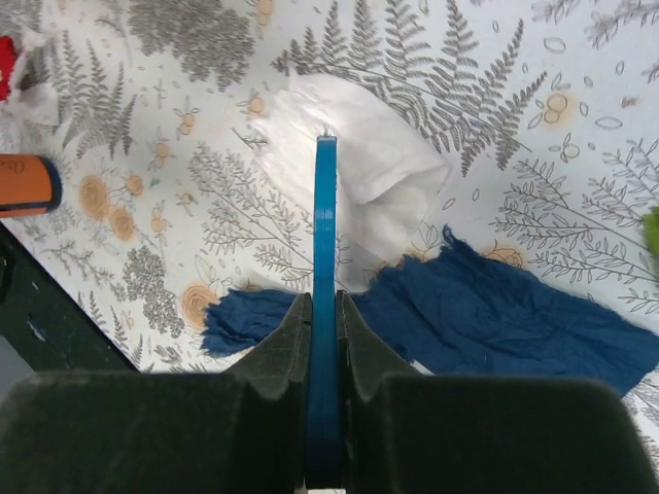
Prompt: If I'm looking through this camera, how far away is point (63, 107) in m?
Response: ~0.355 meters.

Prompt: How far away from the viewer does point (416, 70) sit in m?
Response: ~0.221 meters.

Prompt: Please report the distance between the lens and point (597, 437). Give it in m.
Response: ~0.031 meters.

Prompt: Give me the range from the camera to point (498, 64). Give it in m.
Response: ~0.203 meters.

